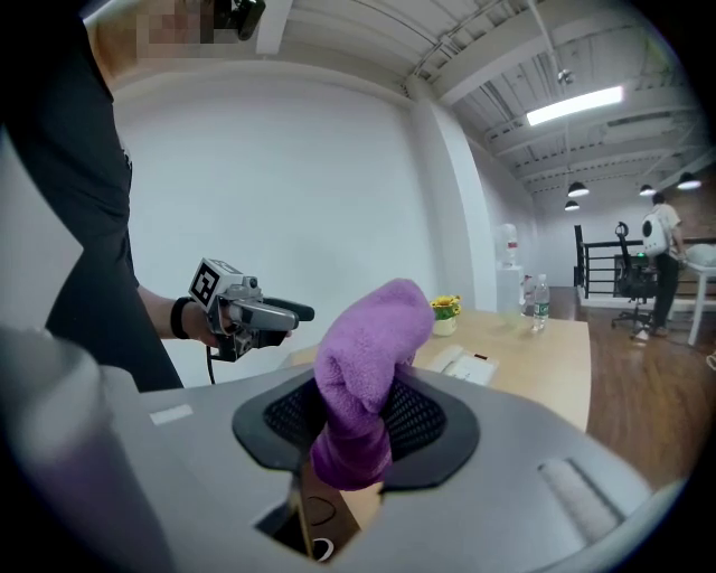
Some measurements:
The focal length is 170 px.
- depth to point (236, 156) (m): 0.644
- nearer of point (293, 335) and point (378, 240): point (293, 335)
- 3D distance between point (477, 272) and point (293, 335) (m): 1.398
- point (233, 181) z-depth (m): 0.657
- camera-nearest of point (478, 290) and point (489, 175): point (478, 290)
